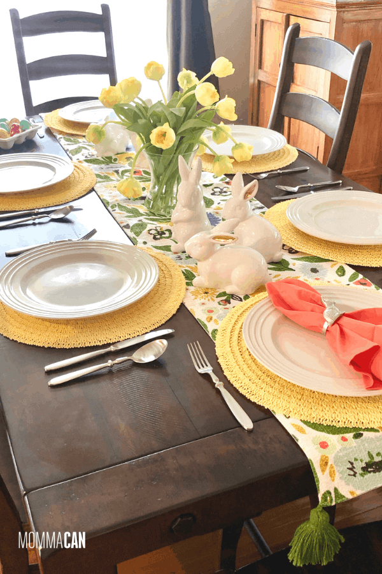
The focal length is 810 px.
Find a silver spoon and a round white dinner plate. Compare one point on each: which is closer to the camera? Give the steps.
Silver spoon: pixel (137, 358), depth ≈ 144.0 cm
Round white dinner plate: pixel (250, 137), depth ≈ 234.7 cm
Compare the depths: 144.0 < 234.7
Answer: silver spoon
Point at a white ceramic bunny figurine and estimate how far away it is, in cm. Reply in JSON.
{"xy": [189, 205], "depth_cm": 171.4}
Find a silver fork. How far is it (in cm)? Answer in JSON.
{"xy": [49, 243], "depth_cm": 175.2}
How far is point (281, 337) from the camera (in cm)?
144.5
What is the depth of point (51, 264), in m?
1.68
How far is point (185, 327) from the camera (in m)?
1.52
